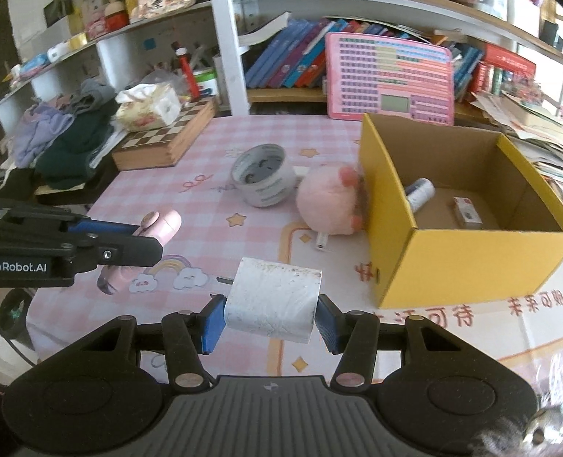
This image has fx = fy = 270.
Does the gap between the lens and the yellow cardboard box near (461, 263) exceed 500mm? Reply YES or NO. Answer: NO
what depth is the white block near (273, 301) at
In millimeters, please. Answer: I'd say 140mm.
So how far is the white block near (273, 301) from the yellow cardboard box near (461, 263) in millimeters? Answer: They're about 175mm apart.
